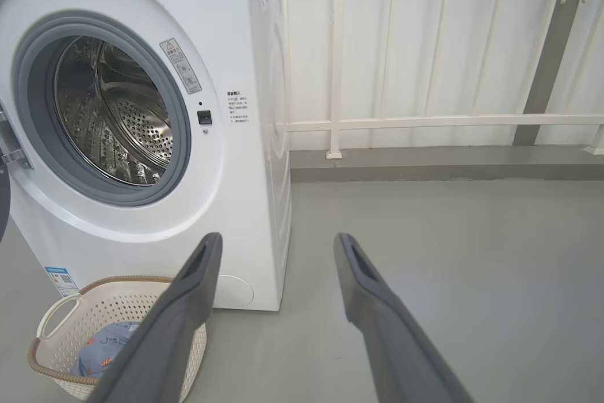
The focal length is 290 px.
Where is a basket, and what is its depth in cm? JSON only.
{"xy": [117, 300], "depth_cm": 63.0}
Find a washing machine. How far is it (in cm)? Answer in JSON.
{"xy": [37, 140], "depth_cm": 52.7}
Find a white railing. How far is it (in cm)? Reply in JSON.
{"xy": [385, 122], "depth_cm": 118.6}
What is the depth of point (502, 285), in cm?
65.5
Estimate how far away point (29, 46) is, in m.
0.441
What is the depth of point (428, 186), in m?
1.119
